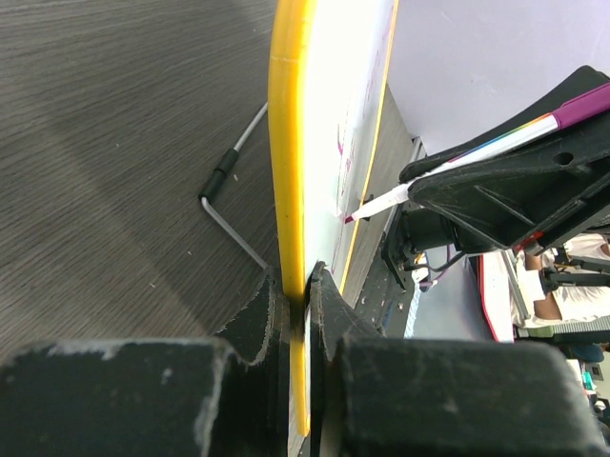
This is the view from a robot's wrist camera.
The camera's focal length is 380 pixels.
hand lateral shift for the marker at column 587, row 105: 15.1 cm to the right
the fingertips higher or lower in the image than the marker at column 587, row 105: lower
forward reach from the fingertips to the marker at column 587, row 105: 9.1 cm
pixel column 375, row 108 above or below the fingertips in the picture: above
